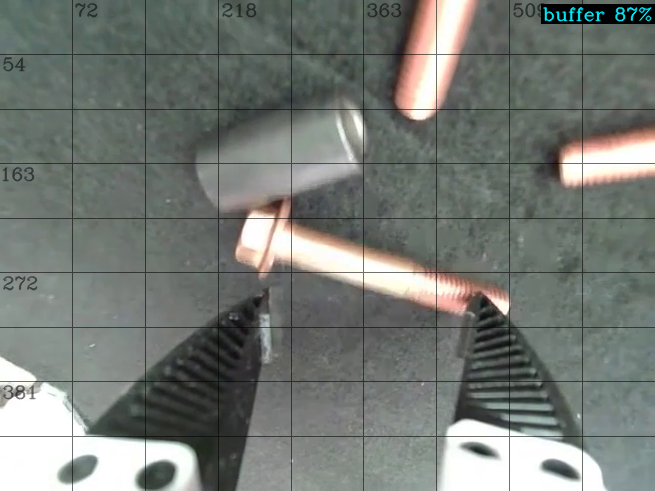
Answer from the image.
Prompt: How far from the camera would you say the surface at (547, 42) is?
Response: Roughly 75 mm from the viewpoint.

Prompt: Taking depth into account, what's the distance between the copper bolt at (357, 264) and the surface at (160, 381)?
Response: Looks like 50 mm.

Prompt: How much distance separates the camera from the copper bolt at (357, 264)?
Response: 111 mm.

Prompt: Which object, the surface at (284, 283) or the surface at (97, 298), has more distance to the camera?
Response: Probably the surface at (97, 298).

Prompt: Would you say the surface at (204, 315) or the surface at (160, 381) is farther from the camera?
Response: That's the surface at (204, 315).

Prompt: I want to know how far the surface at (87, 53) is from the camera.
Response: Somewhere near 101 mm.

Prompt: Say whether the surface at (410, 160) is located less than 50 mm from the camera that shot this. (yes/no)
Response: No.

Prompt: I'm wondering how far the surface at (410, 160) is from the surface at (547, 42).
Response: Estimated: 31 mm.

